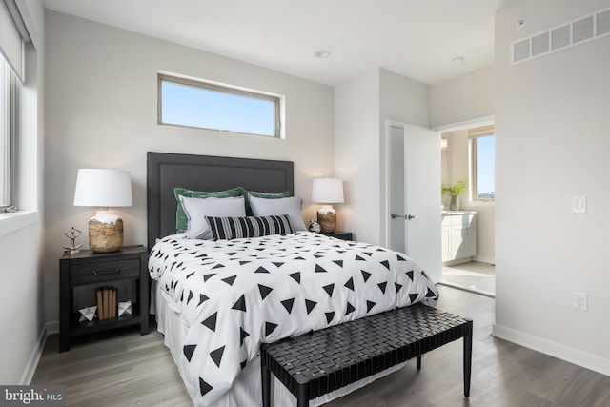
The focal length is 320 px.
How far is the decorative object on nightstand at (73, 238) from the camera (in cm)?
276.0
